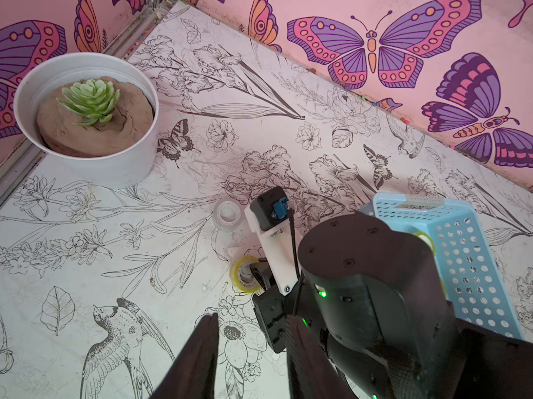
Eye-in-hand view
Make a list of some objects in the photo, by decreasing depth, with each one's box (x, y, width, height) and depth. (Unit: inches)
light blue plastic basket: [362, 193, 160, 145]; 14.2 in
white plant pot: [14, 52, 145, 136]; 10.5 in
green succulent plant: [57, 79, 63, 47]; 9.4 in

